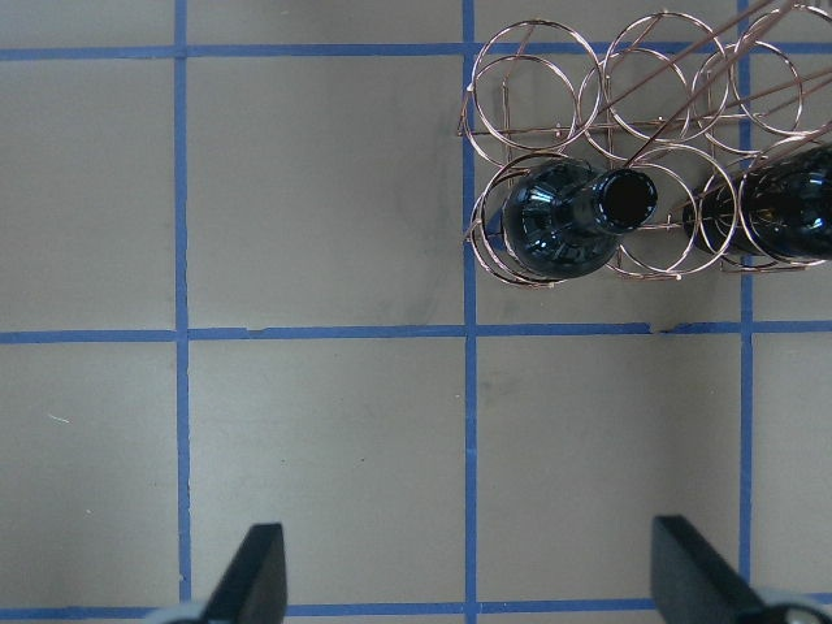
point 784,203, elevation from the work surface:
147mm
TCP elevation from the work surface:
354mm
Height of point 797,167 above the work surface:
146mm
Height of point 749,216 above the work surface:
117mm
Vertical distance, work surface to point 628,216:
256mm
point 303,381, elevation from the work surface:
0mm
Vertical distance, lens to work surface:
512mm
